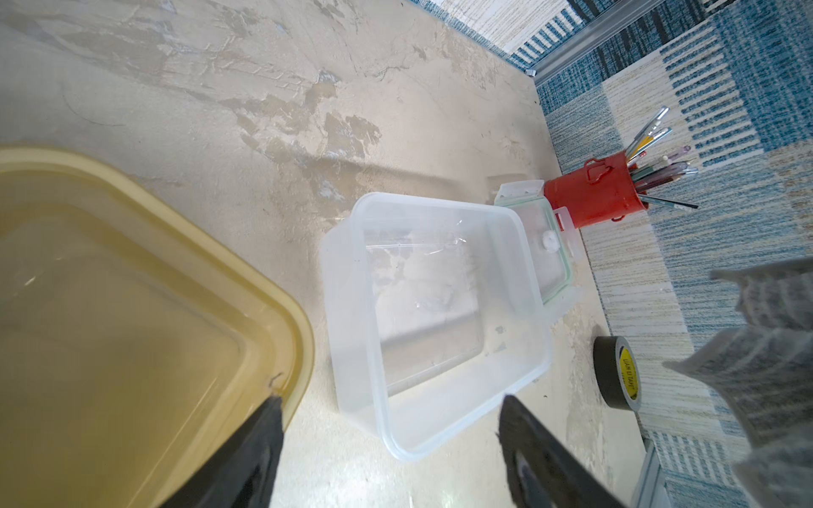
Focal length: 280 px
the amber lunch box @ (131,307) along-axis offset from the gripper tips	5 cm
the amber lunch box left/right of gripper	Left
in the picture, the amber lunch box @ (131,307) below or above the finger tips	Above
